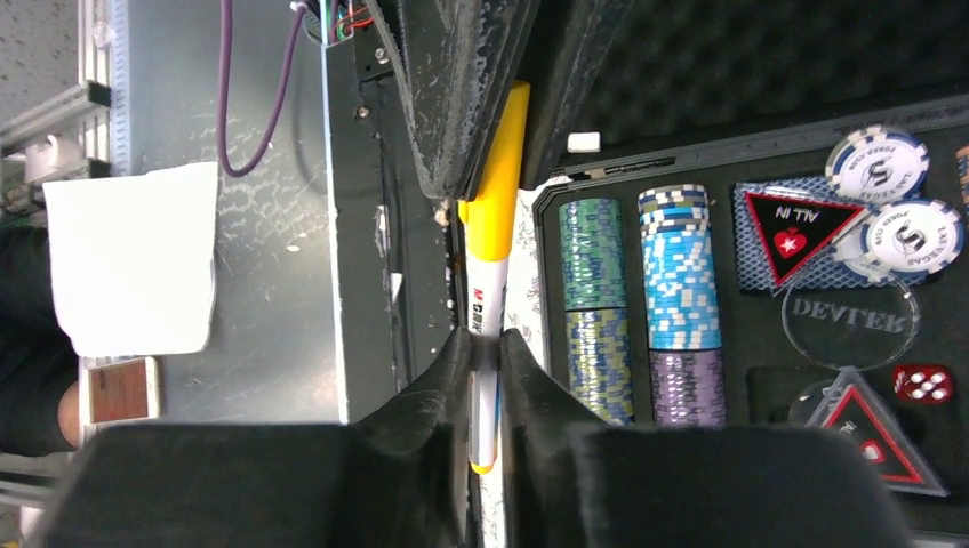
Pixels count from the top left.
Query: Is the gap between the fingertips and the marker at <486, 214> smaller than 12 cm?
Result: Yes
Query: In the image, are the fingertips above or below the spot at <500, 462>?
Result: Above
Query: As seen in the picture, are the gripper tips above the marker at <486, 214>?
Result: No
